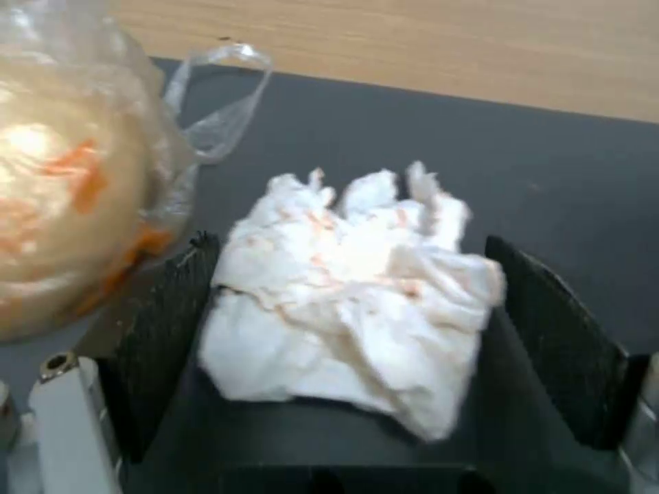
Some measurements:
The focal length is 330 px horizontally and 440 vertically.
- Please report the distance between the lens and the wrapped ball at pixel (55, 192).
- About 92 millimeters.
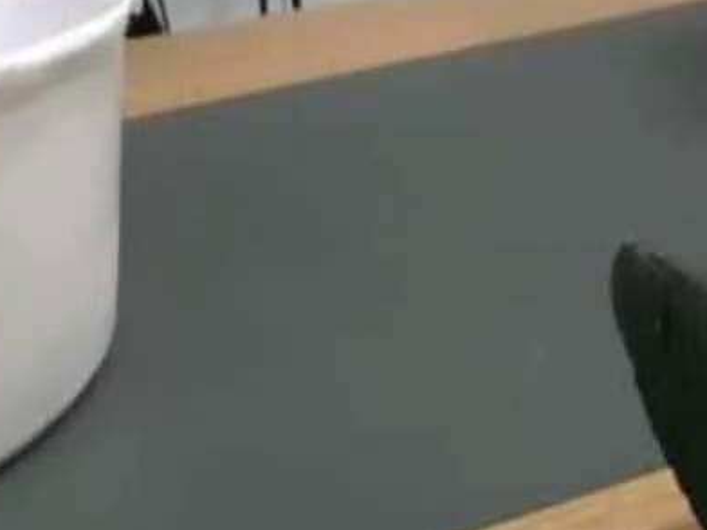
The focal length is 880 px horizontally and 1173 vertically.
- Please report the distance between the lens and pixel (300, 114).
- About 544 millimeters.
